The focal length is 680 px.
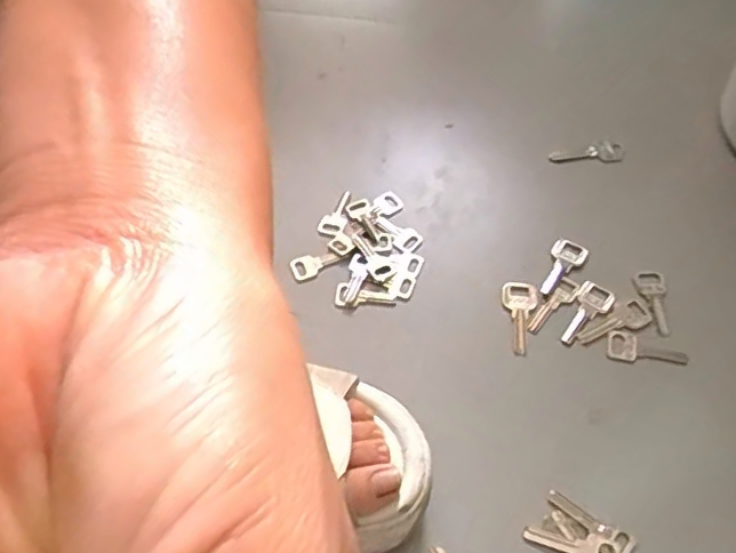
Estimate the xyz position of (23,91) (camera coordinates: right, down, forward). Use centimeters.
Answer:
(-6.2, -3.3, 12.2)

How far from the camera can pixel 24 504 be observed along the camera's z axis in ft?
0.296

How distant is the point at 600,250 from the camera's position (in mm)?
478

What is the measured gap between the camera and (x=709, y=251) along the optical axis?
48.5 cm

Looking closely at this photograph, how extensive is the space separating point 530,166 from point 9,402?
502mm

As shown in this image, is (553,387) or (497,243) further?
(497,243)

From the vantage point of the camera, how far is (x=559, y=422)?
433 millimetres

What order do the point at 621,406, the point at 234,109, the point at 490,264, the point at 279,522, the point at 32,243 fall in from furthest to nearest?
the point at 490,264 > the point at 621,406 > the point at 234,109 > the point at 32,243 > the point at 279,522

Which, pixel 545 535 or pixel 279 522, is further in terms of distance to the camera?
pixel 545 535

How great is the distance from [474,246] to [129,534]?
0.431m

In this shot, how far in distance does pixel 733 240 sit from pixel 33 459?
500 mm

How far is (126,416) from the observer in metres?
0.079

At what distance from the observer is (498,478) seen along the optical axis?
18.30 inches

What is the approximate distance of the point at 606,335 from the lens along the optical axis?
0.443 m

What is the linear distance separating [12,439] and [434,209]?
1.434 ft

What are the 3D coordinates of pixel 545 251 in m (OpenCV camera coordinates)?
(0.126, -0.017, 0.481)

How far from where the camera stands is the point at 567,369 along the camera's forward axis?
1.429 ft

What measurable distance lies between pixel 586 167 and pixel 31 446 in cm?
50.1

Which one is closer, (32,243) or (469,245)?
(32,243)

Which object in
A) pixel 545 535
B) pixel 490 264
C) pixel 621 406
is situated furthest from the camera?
pixel 490 264

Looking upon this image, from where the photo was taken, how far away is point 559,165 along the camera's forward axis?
1.734 feet

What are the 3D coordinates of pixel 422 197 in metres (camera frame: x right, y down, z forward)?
(0.041, -0.061, 0.519)
